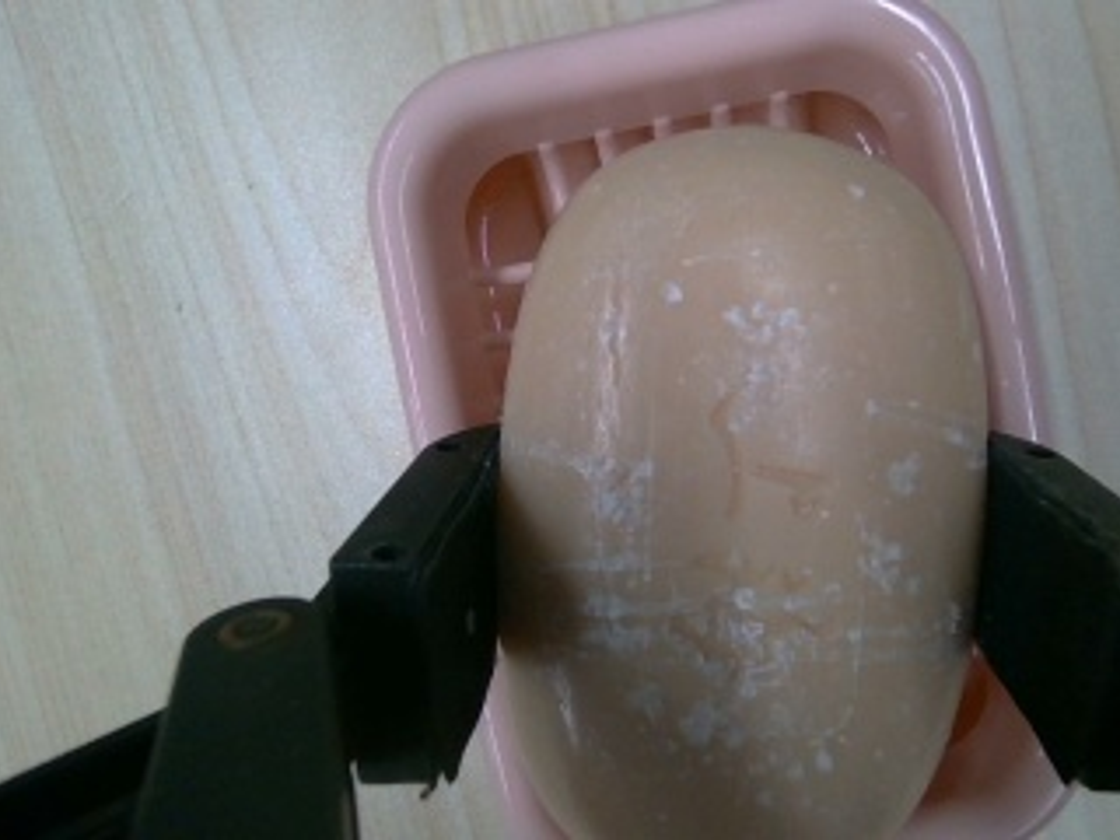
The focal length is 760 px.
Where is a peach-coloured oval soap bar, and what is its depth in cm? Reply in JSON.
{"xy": [747, 411], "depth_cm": 7.0}
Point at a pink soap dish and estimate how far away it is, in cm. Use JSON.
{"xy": [852, 71], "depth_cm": 10.3}
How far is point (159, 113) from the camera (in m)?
0.138
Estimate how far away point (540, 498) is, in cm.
7.5
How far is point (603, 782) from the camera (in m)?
0.074
